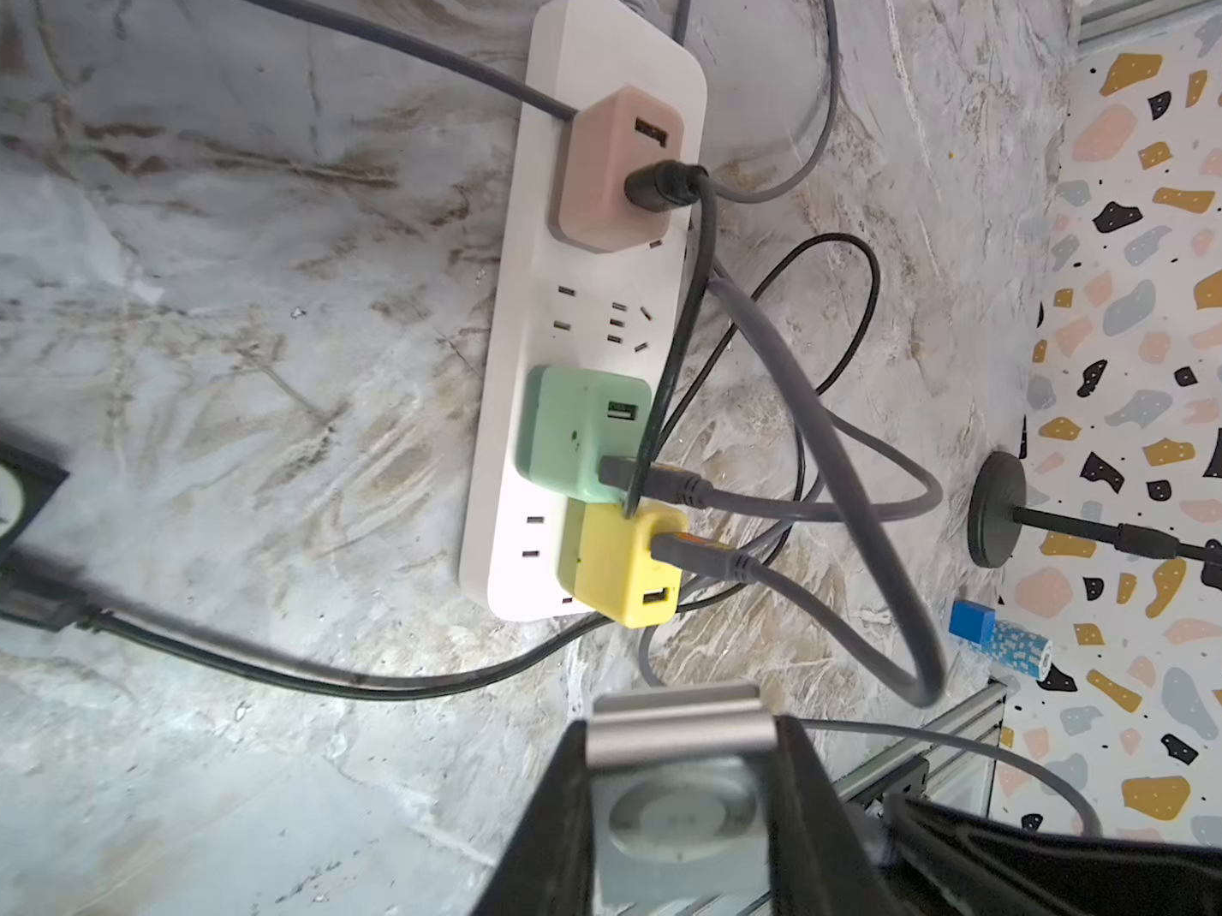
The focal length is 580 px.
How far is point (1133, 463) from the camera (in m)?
0.635
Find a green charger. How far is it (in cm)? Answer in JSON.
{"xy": [586, 411], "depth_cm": 18.5}
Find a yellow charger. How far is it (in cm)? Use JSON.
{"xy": [614, 579], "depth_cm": 20.8}
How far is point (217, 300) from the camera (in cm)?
17.7
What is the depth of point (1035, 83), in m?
0.568
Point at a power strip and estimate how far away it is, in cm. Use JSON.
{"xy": [586, 307], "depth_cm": 23.0}
